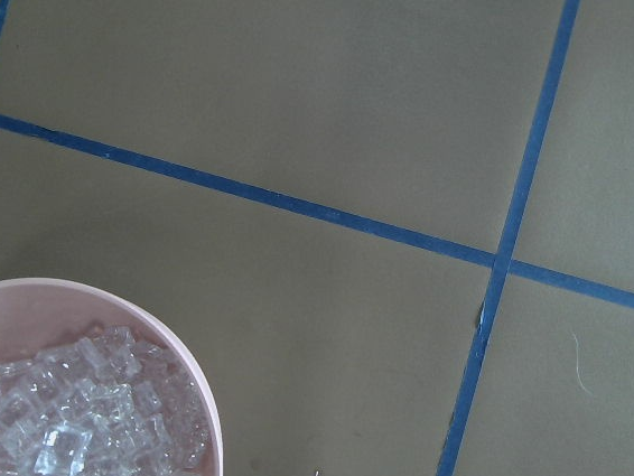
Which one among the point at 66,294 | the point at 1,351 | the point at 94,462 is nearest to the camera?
the point at 66,294

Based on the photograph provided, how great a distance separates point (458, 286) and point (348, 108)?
147mm

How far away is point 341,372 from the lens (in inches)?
14.16

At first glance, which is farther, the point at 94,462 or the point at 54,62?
the point at 54,62

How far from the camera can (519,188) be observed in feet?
1.191

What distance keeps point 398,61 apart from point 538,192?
0.135 m

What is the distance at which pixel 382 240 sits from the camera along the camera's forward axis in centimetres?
36.4

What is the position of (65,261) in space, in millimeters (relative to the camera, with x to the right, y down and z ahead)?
(-181, 17, 369)

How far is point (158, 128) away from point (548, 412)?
33.6cm

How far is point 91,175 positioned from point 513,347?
32.2cm

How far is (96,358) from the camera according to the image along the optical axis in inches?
12.75

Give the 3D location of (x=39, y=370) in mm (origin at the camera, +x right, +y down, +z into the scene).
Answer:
(-172, 82, 320)

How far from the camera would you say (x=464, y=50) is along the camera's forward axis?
370 millimetres

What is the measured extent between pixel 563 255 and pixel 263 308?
0.211 metres

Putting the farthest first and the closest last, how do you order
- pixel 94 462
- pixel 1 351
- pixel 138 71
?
pixel 138 71 → pixel 1 351 → pixel 94 462

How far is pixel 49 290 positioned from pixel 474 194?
27.5 cm

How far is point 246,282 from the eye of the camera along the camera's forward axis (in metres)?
0.365

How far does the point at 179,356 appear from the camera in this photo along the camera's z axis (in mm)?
269

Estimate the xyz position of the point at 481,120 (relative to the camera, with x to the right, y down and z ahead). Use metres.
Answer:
(0.116, -0.083, 0.366)

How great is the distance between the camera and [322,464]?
35.6 cm

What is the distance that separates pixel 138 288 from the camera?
0.366 metres

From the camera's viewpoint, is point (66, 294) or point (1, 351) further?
point (1, 351)

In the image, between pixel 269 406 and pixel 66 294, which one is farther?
pixel 269 406
